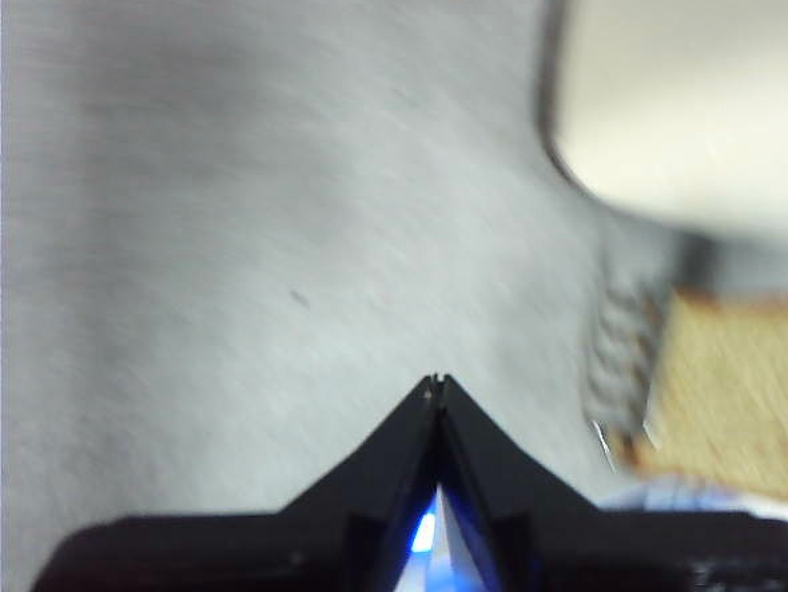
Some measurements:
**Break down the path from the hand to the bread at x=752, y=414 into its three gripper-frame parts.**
right by 16.3 cm, down by 10.8 cm, forward by 15.5 cm

